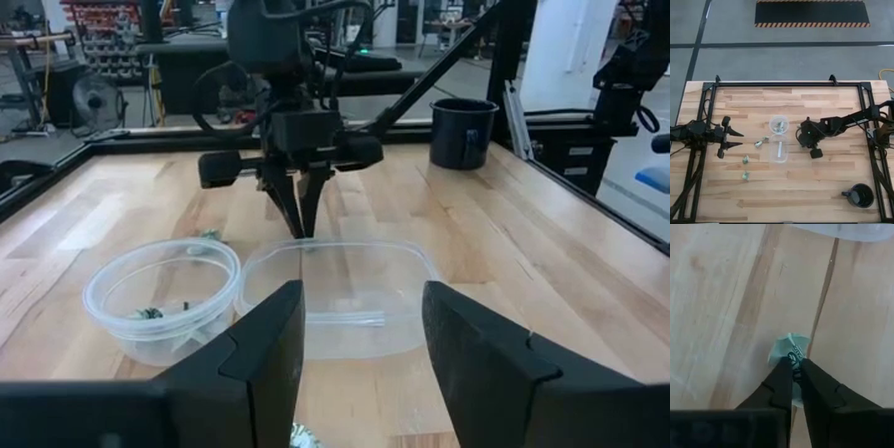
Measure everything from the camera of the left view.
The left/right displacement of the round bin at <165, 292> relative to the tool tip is 6.9 in to the left.
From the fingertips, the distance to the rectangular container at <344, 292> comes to 11.5 in.
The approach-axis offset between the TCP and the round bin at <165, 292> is 10.2 in.
